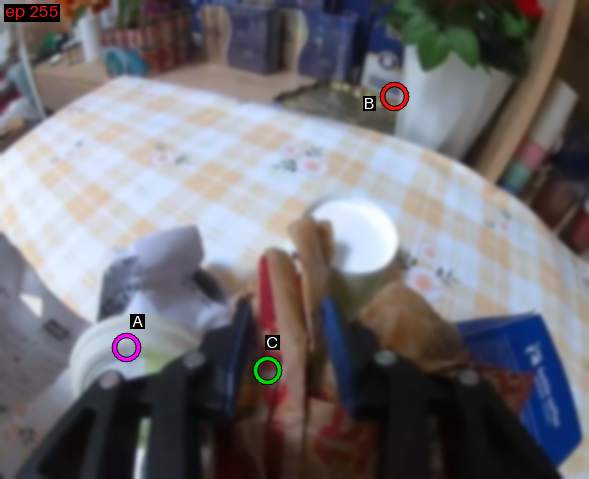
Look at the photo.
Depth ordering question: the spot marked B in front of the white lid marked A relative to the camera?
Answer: nope
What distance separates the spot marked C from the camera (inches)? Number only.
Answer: 3.7
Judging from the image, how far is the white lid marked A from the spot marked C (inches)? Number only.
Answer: 2.9
